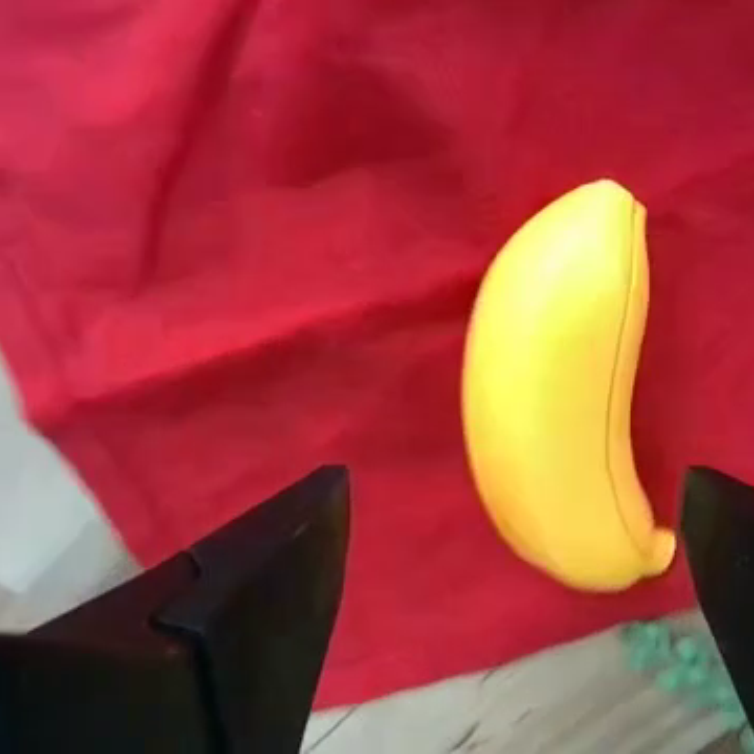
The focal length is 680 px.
<question>Can the hand, opened 2 inches, get around the banana?</question>
<answer>Yes.</answer>
<question>What would the banana measure tip to tip? Reply in plain English.</question>
<answer>About 3.2 inches.</answer>
<question>Pick the nearer of the banana and the red cloth. Reply in plain English.</question>
<answer>The banana is the nearer one.</answer>
